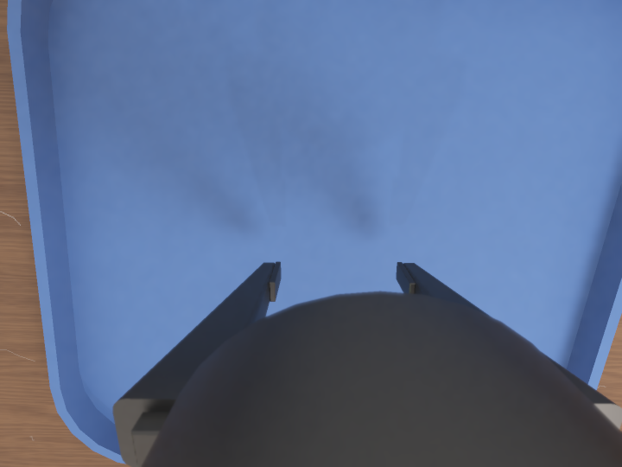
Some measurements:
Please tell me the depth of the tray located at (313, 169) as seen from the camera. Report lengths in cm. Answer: 18.5 cm
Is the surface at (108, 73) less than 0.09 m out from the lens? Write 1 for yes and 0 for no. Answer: 0
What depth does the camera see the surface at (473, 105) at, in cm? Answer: 17.7 cm
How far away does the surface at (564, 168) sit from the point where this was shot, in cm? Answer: 18.4 cm
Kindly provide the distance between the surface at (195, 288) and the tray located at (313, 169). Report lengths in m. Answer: 0.095 m
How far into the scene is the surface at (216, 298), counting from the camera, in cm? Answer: 20.4 cm
